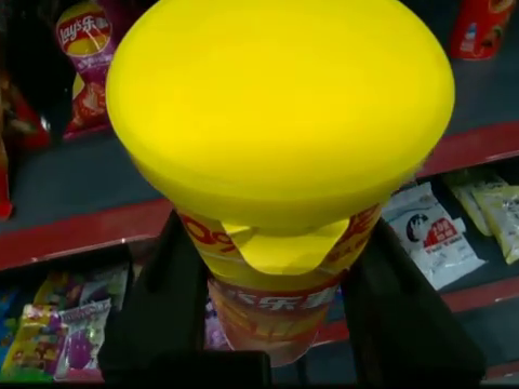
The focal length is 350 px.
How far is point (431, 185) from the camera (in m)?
0.87
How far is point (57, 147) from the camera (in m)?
0.49
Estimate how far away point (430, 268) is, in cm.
70.1
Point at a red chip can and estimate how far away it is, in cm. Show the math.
Pixel: (484, 26)
Opposite edges: (457, 21), (503, 34)
Span in pixels = sqrt((503 - 457)^2 + (34 - 21)^2) = 48 px
Physical span ≈ 6.0 cm
Distance = focal length * physical span / span in pixels = 350 * 6.0 / 48 = 43.8 cm
